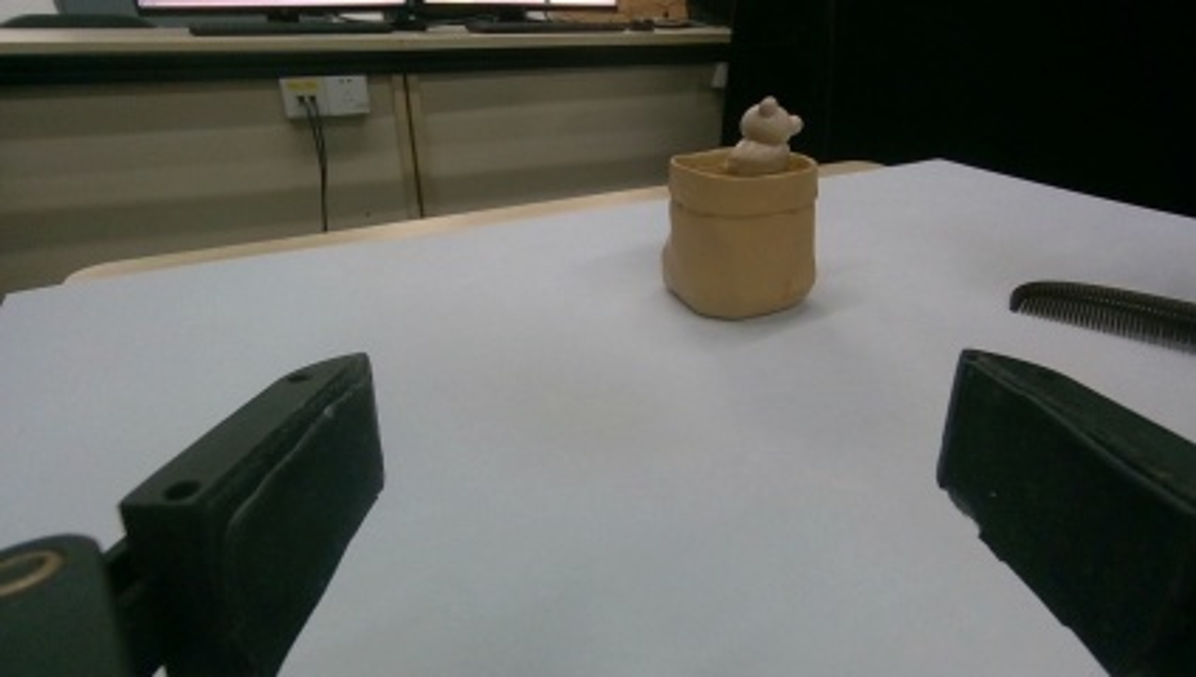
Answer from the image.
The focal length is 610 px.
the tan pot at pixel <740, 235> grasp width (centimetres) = 7.5
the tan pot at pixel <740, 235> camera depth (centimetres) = 31.0
